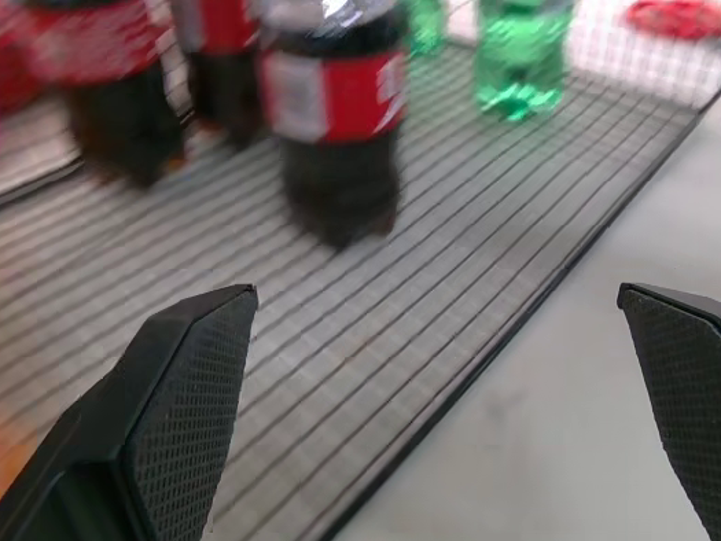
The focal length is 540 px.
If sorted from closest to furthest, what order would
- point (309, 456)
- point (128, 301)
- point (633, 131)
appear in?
1. point (309, 456)
2. point (128, 301)
3. point (633, 131)

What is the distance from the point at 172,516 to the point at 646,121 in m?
0.38

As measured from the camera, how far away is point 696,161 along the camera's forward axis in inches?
12.73

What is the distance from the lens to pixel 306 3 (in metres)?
0.20

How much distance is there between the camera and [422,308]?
0.24 meters

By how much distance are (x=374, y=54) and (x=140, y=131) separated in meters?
0.13

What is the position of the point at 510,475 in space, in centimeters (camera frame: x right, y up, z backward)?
(5.2, -7.1, -18.6)

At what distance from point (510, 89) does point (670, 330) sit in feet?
0.90

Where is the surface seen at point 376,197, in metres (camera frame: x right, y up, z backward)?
(0.008, 0.033, -0.243)

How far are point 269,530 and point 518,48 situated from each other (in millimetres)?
277

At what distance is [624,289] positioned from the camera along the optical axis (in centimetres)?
10.5

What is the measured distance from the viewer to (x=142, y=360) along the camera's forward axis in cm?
7.1

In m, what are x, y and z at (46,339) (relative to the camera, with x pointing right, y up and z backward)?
(-0.132, -0.029, -0.232)

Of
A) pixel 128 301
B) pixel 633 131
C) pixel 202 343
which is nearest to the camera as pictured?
pixel 202 343

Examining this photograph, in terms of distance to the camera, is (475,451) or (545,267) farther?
(545,267)

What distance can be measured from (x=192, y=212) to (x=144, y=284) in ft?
0.18

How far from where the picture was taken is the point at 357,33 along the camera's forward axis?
0.650 ft

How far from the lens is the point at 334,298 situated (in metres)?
0.25

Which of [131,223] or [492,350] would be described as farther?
[131,223]

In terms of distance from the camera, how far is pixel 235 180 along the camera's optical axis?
31.1 cm

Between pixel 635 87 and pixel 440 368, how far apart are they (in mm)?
298

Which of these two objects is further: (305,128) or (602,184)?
(602,184)

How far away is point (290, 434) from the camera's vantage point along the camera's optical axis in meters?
0.20
